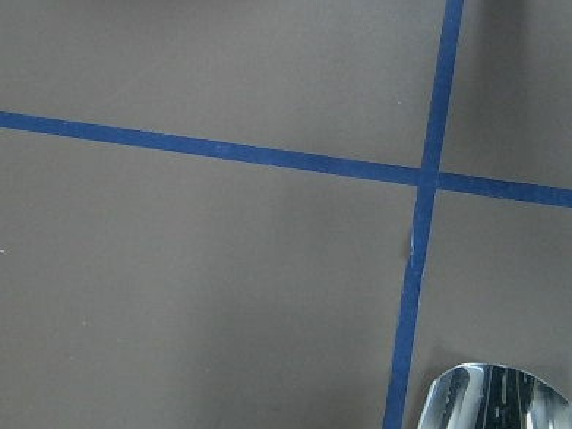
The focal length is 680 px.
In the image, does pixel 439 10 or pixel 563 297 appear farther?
pixel 439 10

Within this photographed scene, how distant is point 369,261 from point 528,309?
89 millimetres

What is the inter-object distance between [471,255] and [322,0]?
17.5 cm

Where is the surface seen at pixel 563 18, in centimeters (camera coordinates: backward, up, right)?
(-38.2, 11.3, 16.0)

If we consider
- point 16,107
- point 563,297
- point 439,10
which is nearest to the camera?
point 563,297

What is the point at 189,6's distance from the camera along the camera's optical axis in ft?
1.37

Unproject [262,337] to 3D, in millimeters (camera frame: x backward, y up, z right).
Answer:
(-379, -68, -13)

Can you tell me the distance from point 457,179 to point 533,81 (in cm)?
7.1

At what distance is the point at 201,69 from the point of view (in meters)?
0.41

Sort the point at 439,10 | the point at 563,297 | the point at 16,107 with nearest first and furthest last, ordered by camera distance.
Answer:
the point at 563,297
the point at 439,10
the point at 16,107

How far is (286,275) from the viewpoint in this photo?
1.256 feet

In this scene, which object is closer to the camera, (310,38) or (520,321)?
(520,321)

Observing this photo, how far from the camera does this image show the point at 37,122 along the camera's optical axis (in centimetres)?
42.0

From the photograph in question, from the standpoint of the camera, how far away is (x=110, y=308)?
0.40 m

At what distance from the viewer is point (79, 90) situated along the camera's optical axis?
42.0cm

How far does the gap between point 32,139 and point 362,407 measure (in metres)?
0.25

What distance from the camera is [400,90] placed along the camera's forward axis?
39.0 centimetres

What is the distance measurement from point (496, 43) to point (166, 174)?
20.8cm

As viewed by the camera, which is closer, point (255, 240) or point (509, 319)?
point (509, 319)

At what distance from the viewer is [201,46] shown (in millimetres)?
412

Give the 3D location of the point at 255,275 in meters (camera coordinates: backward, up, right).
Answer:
(-0.385, -0.035, -0.017)

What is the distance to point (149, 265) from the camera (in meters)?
0.40

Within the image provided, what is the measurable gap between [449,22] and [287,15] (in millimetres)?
97
